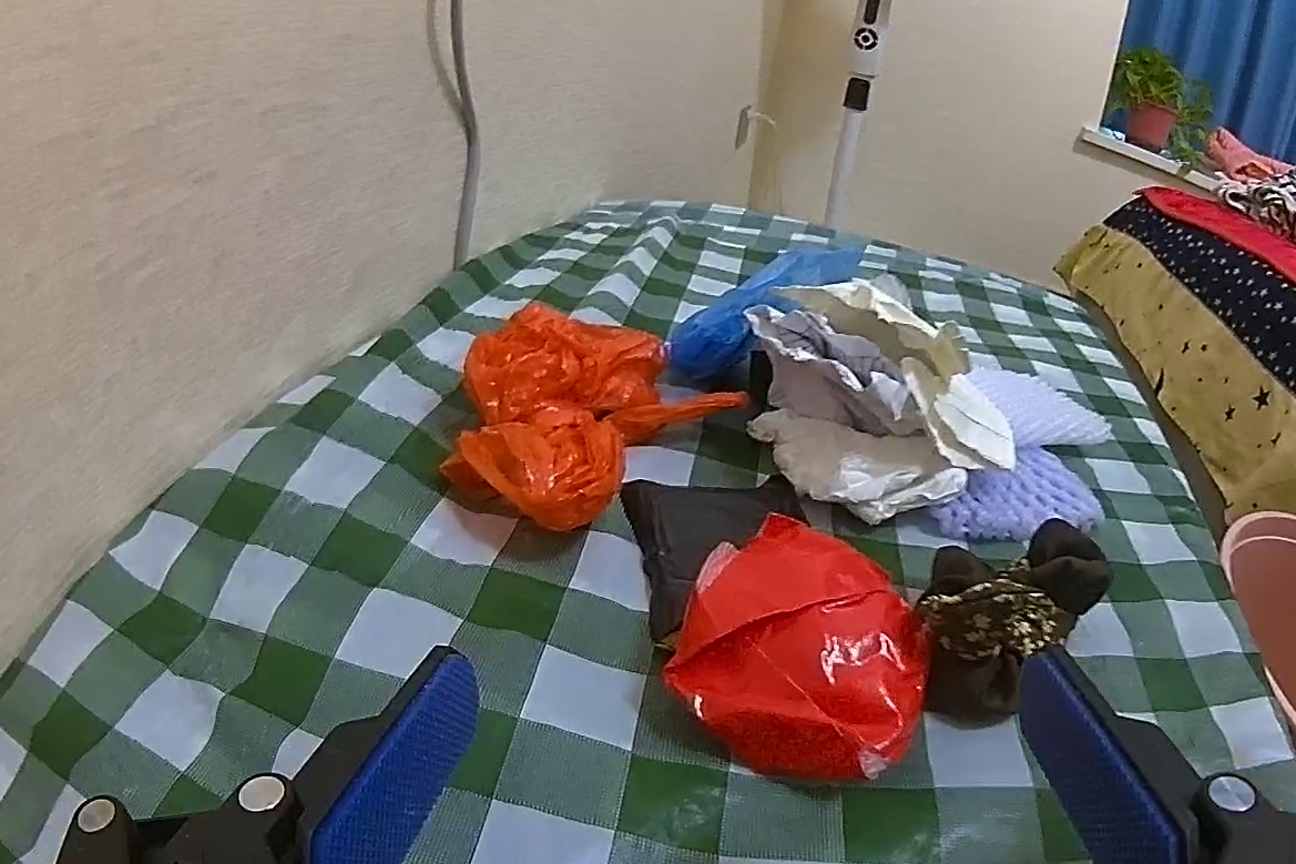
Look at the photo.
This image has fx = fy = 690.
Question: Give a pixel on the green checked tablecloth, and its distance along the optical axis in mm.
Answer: (530, 845), 145 mm

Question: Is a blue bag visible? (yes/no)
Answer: yes

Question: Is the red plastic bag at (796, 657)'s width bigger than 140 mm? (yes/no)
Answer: no

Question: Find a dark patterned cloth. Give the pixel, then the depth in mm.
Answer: (1007, 623), 195 mm

